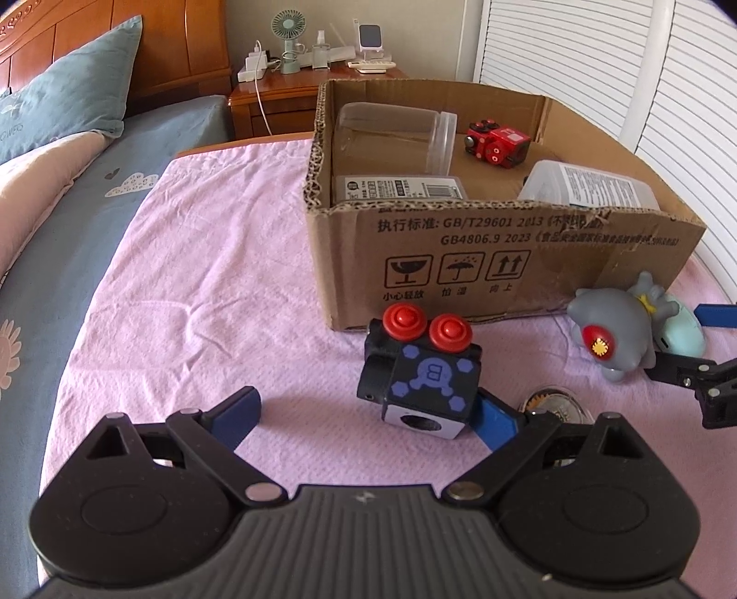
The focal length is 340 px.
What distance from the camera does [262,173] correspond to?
0.948ft

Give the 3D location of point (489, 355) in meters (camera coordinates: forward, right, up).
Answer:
(0.170, 0.066, -0.024)

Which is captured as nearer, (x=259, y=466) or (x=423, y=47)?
(x=259, y=466)

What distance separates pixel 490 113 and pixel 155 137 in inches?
26.71

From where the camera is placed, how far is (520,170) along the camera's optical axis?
0.909ft

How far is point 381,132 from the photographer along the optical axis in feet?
0.78

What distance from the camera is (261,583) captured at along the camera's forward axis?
0.119 ft

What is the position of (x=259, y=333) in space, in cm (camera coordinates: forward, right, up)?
(18.0, -5.7, -1.3)

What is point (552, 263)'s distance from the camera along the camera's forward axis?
0.15 meters

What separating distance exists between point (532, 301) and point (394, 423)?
0.10 meters

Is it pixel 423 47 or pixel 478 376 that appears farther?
pixel 423 47

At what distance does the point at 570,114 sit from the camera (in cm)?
26.5

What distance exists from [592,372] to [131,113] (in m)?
1.20

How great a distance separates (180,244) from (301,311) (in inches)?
4.75

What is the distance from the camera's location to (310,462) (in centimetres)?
13.7

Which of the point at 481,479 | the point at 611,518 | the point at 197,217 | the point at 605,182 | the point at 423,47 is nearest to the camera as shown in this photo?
the point at 611,518

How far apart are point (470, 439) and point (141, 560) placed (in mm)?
138

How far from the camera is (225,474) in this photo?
0.06 metres

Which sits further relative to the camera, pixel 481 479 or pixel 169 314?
pixel 169 314

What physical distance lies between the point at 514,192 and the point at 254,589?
27.7 cm

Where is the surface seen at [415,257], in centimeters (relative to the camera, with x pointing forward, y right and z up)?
(14.1, 2.1, 2.1)

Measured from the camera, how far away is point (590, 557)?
3.5 cm

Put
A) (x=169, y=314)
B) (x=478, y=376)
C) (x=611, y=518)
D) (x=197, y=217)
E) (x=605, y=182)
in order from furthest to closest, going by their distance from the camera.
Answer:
(x=197, y=217) > (x=169, y=314) > (x=605, y=182) > (x=478, y=376) > (x=611, y=518)
